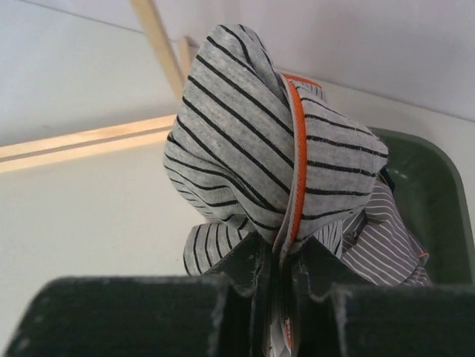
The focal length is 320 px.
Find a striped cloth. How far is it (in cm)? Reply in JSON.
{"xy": [231, 148], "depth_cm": 9.9}
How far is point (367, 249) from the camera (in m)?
0.272
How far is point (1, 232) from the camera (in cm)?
34.9
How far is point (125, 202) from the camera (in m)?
0.365
